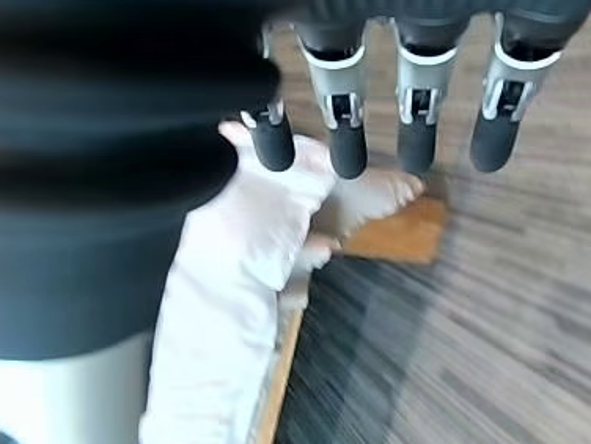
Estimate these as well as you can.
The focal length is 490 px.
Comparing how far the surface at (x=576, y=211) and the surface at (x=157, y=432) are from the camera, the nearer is the surface at (x=576, y=211).
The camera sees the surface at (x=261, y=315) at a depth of 0.770 m.
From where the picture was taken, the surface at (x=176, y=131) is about 0.080 m away.
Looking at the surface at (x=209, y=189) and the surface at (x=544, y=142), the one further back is the surface at (x=544, y=142).
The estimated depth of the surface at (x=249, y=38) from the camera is 0.076 m.
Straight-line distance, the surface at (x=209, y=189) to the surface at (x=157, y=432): 0.808 m.
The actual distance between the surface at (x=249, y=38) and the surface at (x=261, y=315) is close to 0.717 m.
